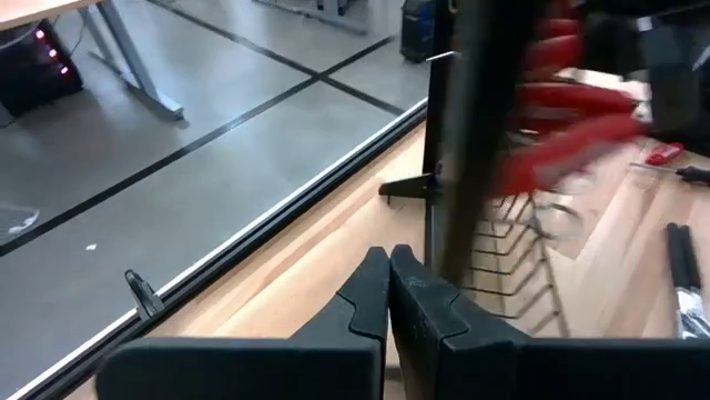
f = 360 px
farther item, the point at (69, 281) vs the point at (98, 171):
the point at (98, 171)
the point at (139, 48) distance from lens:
2.87 meters
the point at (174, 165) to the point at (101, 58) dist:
1.62 meters
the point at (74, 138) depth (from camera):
2.08 meters
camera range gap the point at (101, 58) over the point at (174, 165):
0.87 meters
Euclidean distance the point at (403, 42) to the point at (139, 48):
2.13 meters
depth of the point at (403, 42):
2.43 meters
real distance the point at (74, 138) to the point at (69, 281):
1.09 meters
